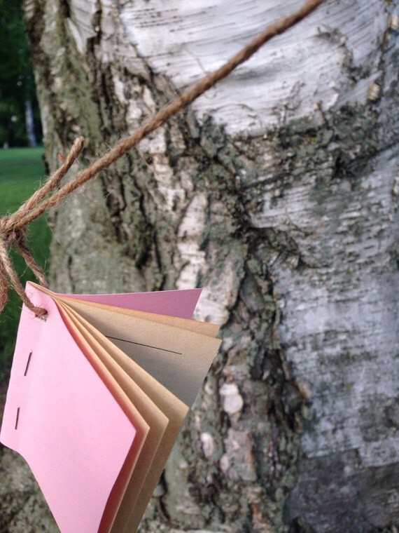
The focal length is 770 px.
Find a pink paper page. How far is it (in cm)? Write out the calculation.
Position in the image: (150, 301)
Edges: (62, 294), (195, 303)
Size in the image = √((195 − 62)² + (303 − 294)²) = 133 px
Actual size ≈ 6.8 cm
Depth = focal length × actual size / size in the image = 770 × 6.8 / 133 = 39.4 cm
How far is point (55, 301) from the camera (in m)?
0.37
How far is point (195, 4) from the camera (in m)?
0.52
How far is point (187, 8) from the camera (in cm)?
51.8
